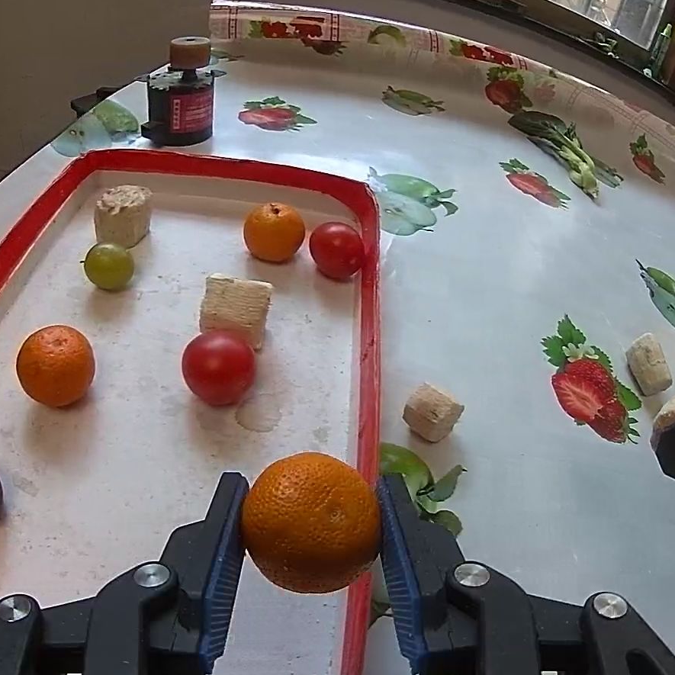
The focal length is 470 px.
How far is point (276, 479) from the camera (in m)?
0.105
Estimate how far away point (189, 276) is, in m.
0.252
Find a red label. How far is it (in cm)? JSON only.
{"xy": [191, 110], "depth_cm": 33.2}
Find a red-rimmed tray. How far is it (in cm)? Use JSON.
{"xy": [297, 647], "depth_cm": 14.7}
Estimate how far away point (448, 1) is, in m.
0.958
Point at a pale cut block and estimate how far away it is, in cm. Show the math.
Pixel: (233, 303)
Edge pixels: (201, 304), (266, 317)
Size in the image = sqrt((266 - 201)^2 + (317 - 304)^2) = 66 px
Physical size ≈ 3.0 cm
Depth = focal length * physical size / size in the image = 470 * 3.0 / 66 = 21.4 cm
